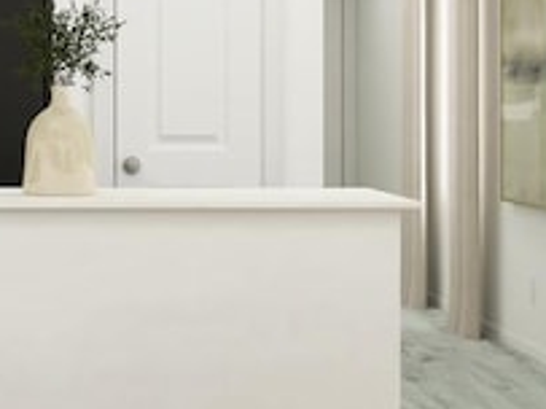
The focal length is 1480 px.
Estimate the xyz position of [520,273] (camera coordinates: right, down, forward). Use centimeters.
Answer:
(120, 33, 753)

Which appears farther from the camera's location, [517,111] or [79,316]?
[517,111]

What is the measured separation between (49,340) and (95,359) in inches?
5.2

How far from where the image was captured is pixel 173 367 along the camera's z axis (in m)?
3.96

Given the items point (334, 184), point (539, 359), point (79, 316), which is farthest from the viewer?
point (334, 184)

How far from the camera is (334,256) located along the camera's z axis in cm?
401

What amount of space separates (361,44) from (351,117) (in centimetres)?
57

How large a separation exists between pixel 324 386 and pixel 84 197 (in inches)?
31.9

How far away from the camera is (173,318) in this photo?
156 inches

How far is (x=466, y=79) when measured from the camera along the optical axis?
7.95 metres

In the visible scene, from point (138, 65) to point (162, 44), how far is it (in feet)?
0.43

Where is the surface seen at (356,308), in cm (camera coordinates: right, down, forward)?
(22, 27, 403)

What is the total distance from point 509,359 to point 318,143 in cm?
189

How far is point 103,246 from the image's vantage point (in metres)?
3.91

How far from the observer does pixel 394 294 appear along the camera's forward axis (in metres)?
4.06

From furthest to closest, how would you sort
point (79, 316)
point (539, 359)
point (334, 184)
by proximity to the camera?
point (334, 184) → point (539, 359) → point (79, 316)

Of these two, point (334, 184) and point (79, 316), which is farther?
point (334, 184)

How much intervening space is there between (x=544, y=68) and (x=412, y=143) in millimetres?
2286

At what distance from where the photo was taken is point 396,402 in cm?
408

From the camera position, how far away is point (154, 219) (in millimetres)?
3926

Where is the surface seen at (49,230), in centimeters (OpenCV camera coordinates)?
(-59, 7, 388)

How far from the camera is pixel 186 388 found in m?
3.97
